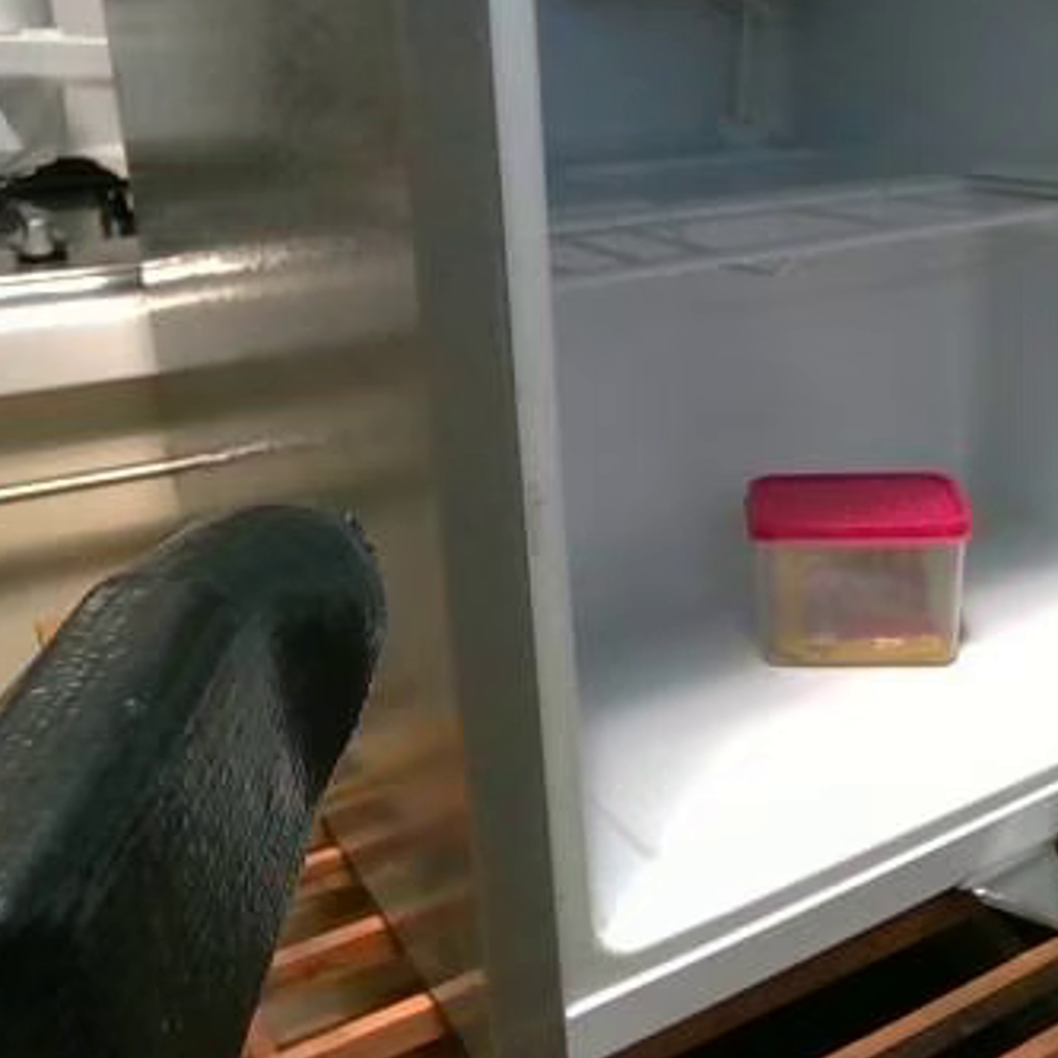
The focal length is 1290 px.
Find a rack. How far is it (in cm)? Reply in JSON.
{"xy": [637, 220], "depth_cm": 54.8}
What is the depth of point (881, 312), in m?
0.635
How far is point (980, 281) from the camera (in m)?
0.651
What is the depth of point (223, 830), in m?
0.071
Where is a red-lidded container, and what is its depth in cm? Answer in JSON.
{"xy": [862, 548], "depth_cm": 52.6}
